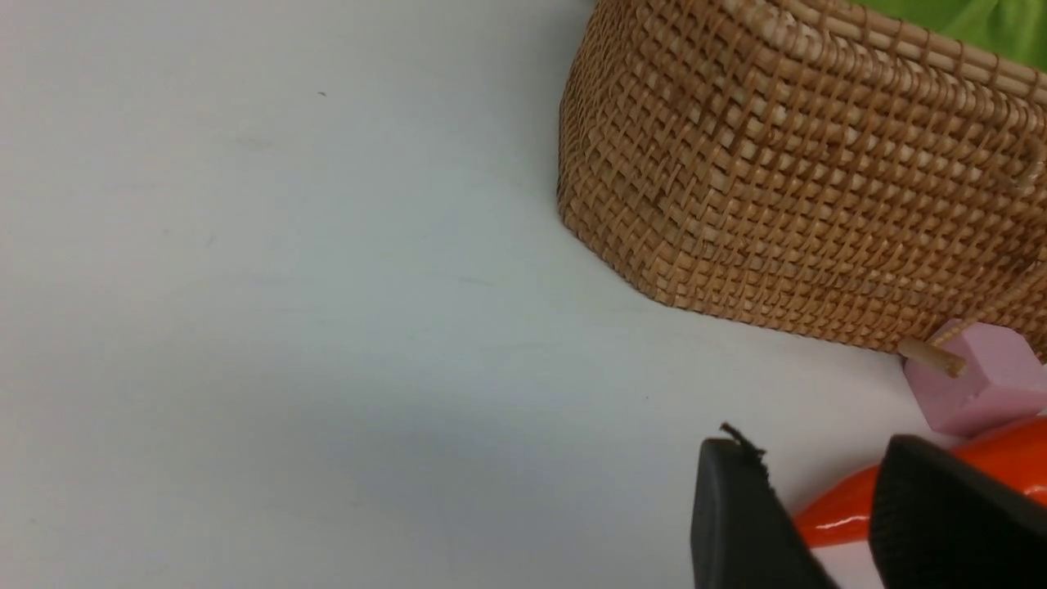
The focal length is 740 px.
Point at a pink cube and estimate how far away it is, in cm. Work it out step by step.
Pixel: (998, 393)
Edge pixels: (957, 335), (1000, 424)
Size in the image = √((1000 − 957)² + (424 − 335)²) = 99 px
Actual size ≈ 3.9 cm
Distance = focal length × actual size ÷ size in the image = 740 × 3.9 ÷ 99 = 29.2 cm
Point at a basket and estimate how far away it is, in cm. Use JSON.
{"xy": [805, 144], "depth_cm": 25.5}
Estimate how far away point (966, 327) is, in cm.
30.8
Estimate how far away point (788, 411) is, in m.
0.291
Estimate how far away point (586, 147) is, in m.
0.312
